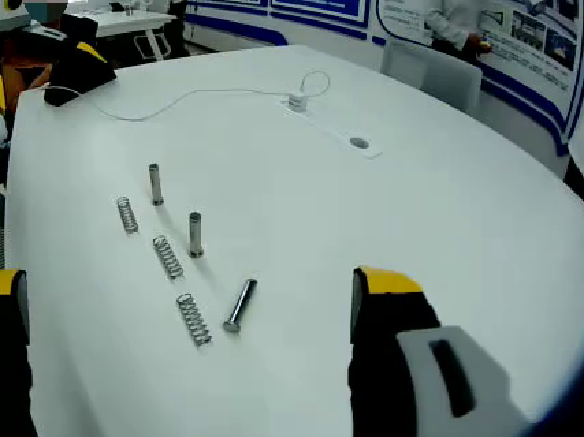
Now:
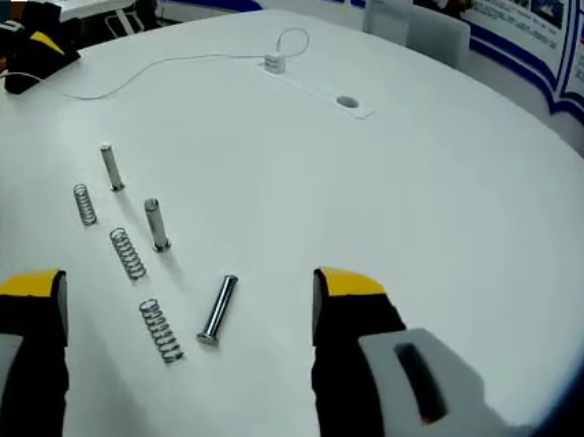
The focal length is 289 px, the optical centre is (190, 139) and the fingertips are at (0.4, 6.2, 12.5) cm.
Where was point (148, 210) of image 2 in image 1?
[192, 222]
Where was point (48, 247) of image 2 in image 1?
[92, 249]
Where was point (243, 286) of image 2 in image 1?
[261, 287]
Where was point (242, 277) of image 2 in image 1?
[261, 280]
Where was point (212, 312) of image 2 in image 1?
[235, 306]
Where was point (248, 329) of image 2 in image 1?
[264, 322]
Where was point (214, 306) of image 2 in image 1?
[236, 302]
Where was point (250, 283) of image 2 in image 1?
[267, 286]
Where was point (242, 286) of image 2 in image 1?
[260, 287]
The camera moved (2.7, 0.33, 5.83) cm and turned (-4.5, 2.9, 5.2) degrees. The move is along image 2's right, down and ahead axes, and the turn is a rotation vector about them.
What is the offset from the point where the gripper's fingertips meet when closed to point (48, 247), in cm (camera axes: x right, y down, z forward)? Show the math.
In image 1: (92, 249)
Lens distortion: too large to triangulate
Estimated depth ≈ 24.5 cm
Right of the camera ≈ -14.0 cm
Down from the camera ≈ 10.7 cm
Offset = (right, down, depth) - fingertips = (-14.0, 10.7, 24.5) - (0.4, 6.2, 12.5) = (-14.4, 4.5, 12.0) cm
Is that point where the fingertips would close? no
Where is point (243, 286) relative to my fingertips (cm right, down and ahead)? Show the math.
In image 1: (261, 287)
Lens distortion: too large to triangulate
Estimated depth ≈ 20.7 cm
Right of the camera ≈ 4.2 cm
Down from the camera ≈ 11.8 cm
Offset = (right, down, depth) - fingertips = (4.2, 11.8, 20.7) - (0.4, 6.2, 12.5) = (3.8, 5.6, 8.2) cm
Is that point where the fingertips would close? no
